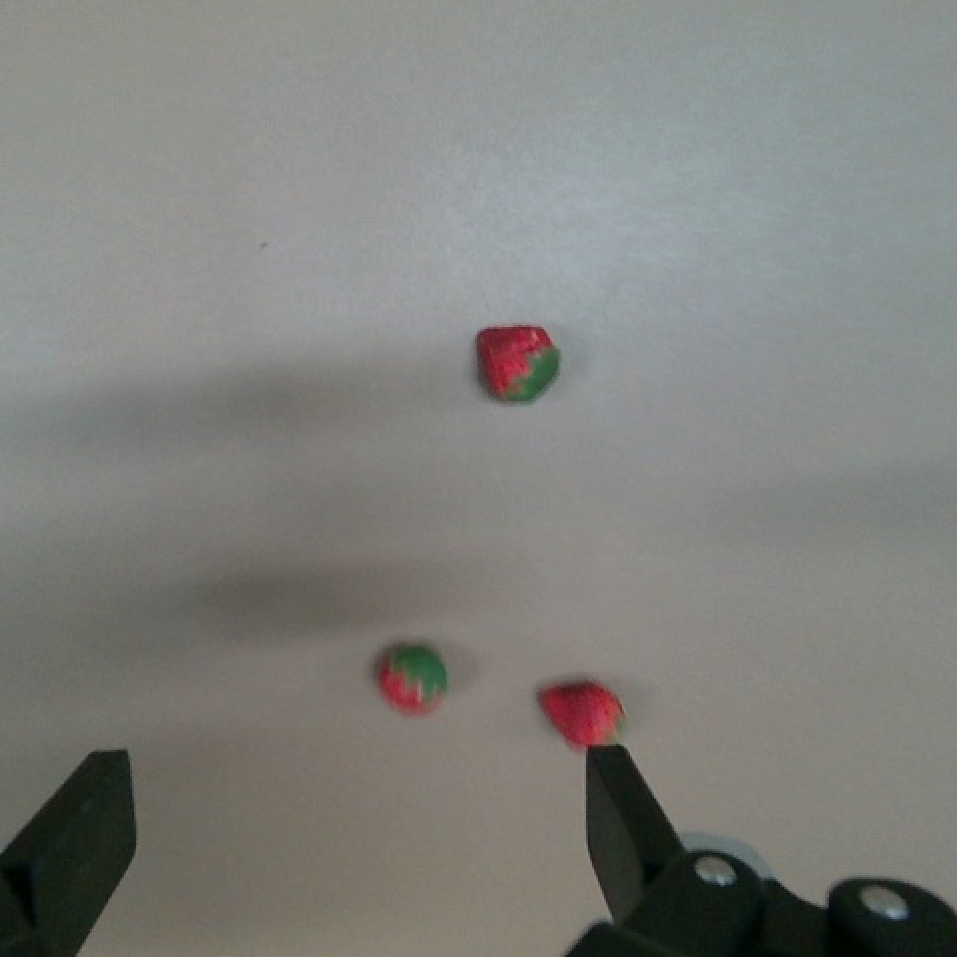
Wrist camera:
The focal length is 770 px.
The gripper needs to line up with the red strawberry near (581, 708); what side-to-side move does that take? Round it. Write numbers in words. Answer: Right: nine centimetres.
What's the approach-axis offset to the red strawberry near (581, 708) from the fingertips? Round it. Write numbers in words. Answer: Nineteen centimetres.
